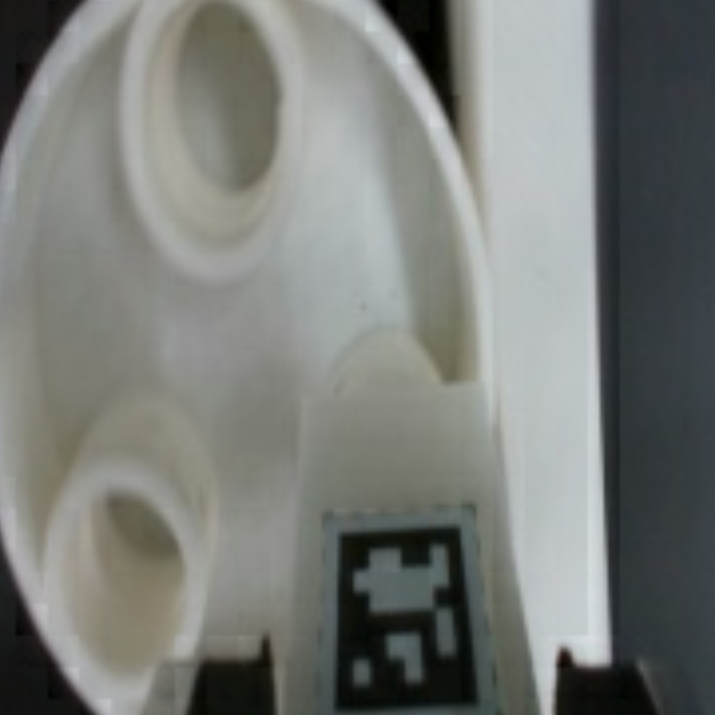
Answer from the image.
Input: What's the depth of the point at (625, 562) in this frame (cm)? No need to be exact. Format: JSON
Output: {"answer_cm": 17}
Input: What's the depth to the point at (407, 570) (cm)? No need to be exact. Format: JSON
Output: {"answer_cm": 8}
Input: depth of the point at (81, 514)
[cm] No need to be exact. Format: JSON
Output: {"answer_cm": 14}
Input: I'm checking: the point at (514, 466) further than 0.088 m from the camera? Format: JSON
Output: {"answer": true}
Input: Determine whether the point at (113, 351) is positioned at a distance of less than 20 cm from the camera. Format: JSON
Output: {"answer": true}
